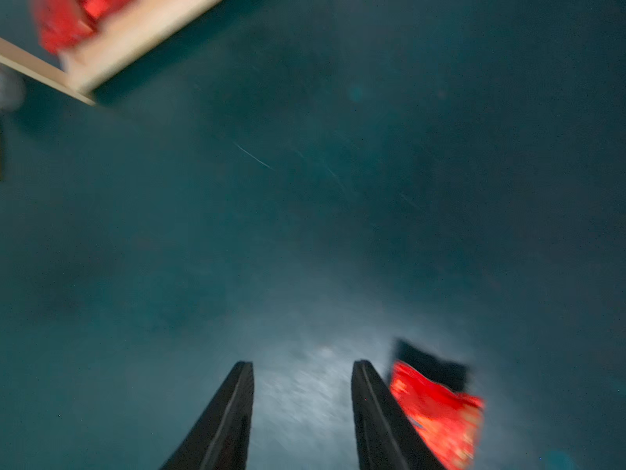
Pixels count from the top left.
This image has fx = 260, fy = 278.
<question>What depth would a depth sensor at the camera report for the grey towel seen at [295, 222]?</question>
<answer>Not in frame</answer>
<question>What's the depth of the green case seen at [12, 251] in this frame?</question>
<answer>Not in frame</answer>
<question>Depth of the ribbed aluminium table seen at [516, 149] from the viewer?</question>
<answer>Not in view</answer>
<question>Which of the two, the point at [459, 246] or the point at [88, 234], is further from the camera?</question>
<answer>The point at [88, 234]</answer>
